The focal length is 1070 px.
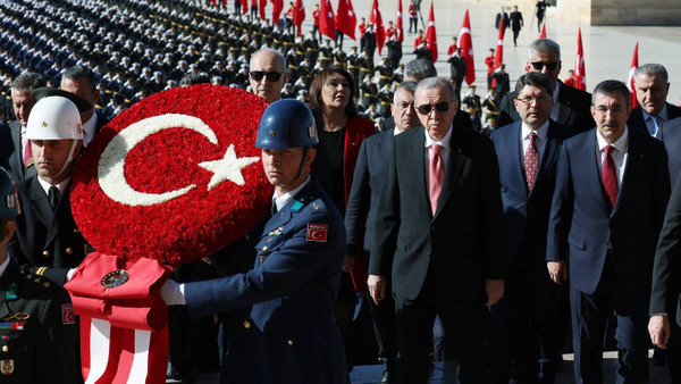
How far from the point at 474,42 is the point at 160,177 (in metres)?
34.5

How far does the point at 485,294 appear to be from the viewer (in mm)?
4555

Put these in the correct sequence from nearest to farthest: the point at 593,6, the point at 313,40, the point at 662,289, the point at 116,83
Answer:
the point at 662,289 < the point at 116,83 < the point at 313,40 < the point at 593,6

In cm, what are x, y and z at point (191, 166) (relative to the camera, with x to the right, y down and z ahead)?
(-50, -9, 358)

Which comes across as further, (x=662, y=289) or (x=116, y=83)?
(x=116, y=83)

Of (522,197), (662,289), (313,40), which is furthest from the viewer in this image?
(313,40)

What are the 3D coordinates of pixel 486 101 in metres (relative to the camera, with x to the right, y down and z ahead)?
(3.01, -1.86, 22.17)

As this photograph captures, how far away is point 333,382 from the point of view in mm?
3518

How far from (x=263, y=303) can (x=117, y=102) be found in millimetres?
18955

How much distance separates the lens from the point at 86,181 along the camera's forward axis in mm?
3668

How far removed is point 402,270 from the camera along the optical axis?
4645 mm

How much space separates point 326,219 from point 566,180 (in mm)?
1960

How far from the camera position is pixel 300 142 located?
337cm

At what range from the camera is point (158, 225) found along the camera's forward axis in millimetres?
3426

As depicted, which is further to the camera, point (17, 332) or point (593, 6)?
point (593, 6)

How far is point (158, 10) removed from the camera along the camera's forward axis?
39156 mm

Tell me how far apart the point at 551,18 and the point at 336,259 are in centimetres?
3920

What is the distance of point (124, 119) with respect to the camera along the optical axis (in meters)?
3.78

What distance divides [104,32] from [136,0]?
7.46 metres

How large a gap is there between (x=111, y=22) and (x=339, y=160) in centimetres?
3182

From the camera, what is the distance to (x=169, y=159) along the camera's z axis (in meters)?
3.61

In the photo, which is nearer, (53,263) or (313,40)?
(53,263)

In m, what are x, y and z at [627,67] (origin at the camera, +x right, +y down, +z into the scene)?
(8.03, -3.48, 30.08)
